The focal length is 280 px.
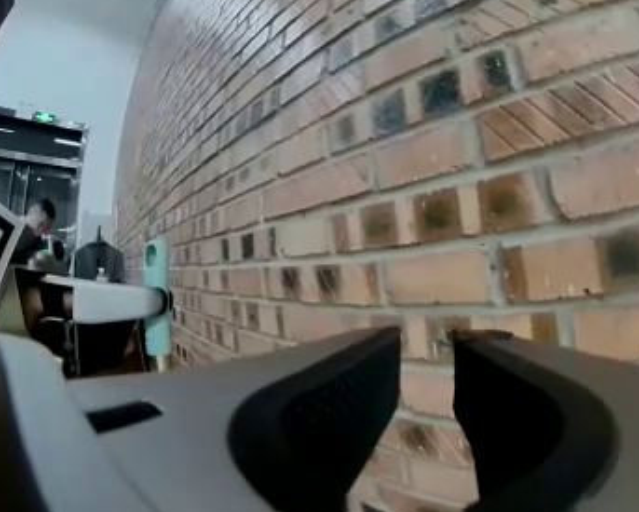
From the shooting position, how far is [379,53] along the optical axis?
282 millimetres

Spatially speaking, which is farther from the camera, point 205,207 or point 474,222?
point 205,207

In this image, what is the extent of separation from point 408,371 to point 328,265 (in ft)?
0.514

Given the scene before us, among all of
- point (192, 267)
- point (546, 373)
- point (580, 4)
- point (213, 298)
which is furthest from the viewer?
point (192, 267)

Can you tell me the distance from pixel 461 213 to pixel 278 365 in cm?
20.6

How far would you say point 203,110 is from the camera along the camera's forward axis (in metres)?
0.751

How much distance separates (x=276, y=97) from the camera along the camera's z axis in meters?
0.454

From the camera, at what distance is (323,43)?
0.361m

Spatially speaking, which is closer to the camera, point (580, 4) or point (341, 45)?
point (580, 4)

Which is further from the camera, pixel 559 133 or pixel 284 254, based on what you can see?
pixel 284 254

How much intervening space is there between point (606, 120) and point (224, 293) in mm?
672

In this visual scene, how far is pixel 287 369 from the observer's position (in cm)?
8.4

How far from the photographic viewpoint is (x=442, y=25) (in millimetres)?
214

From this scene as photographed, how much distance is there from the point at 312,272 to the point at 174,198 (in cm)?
74.7

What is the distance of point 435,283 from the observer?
0.254 metres

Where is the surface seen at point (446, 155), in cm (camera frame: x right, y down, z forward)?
(11.4, -9.2, 23.0)

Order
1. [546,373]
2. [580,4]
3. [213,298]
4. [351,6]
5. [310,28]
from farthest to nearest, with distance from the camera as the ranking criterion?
1. [213,298]
2. [310,28]
3. [351,6]
4. [580,4]
5. [546,373]

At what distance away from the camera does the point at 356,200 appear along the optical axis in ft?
1.055

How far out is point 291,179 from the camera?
418 mm

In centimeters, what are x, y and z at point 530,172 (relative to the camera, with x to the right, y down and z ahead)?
(16.4, -6.3, 17.3)

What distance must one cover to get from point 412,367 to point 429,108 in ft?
0.885

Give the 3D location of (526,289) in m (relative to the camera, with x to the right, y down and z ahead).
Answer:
(0.161, 0.035, 0.188)

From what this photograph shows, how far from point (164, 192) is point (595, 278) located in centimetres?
122.0
